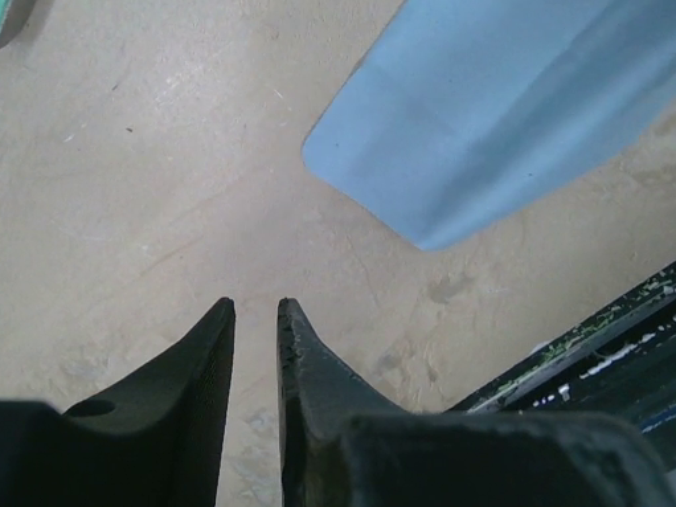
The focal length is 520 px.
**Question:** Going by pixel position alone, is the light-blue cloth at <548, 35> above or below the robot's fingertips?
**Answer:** above

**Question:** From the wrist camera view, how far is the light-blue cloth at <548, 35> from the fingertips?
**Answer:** 15.0 centimeters

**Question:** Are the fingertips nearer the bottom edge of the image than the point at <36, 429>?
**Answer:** no

